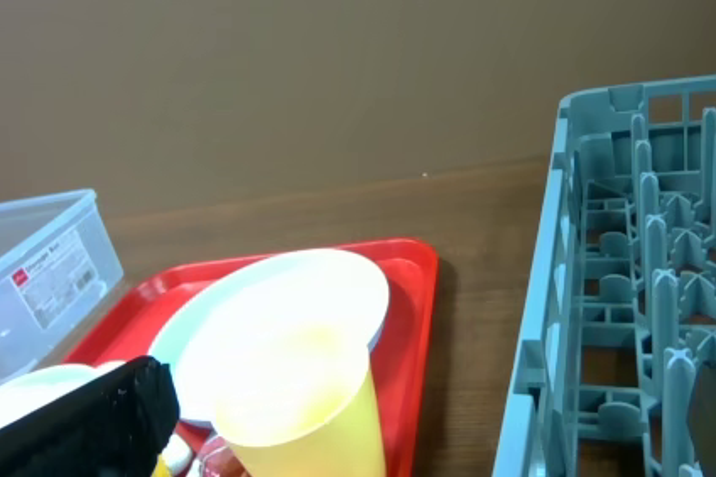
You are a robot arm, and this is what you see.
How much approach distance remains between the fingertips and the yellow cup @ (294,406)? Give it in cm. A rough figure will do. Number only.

15

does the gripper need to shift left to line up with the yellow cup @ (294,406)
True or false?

true

